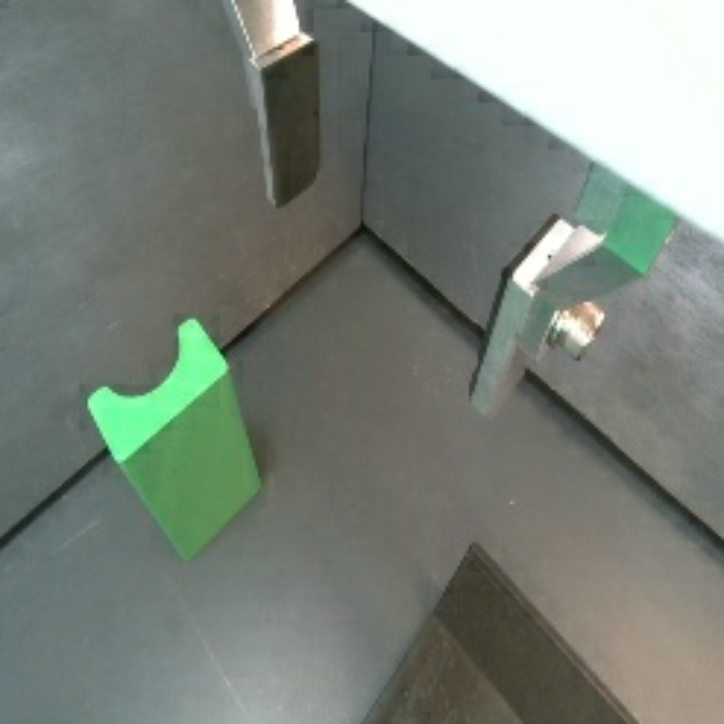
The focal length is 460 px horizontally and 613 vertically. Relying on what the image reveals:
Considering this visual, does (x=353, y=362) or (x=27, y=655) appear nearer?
(x=27, y=655)

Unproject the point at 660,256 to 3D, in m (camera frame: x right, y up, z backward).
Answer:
(0.192, 0.051, -0.297)

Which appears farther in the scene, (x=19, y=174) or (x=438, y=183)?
(x=438, y=183)

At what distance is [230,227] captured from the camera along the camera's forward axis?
1.132 ft

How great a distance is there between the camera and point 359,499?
11.81 inches

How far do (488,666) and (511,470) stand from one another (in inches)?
3.92

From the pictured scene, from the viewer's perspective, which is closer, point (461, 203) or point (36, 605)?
point (36, 605)

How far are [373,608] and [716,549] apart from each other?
0.21 meters

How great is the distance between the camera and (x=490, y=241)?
13.86 inches

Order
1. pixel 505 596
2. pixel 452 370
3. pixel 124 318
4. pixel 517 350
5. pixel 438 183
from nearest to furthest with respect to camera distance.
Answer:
pixel 517 350
pixel 505 596
pixel 124 318
pixel 452 370
pixel 438 183

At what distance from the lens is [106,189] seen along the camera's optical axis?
300mm

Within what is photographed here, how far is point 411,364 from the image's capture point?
0.35 meters

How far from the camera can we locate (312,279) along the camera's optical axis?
389mm

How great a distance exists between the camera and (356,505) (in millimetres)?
298

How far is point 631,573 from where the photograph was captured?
0.28 meters

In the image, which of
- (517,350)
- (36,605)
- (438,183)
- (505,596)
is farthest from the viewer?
(438,183)

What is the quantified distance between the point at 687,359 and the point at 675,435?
3.7cm

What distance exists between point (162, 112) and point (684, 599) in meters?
0.41

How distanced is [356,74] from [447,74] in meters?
0.08

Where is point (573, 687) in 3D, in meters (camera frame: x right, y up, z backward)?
(0.103, -0.119, -0.223)

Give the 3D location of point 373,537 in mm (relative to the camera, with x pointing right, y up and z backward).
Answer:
(7, -83, -288)

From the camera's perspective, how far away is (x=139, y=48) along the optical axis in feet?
1.01

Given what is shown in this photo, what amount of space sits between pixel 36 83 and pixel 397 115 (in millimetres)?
261
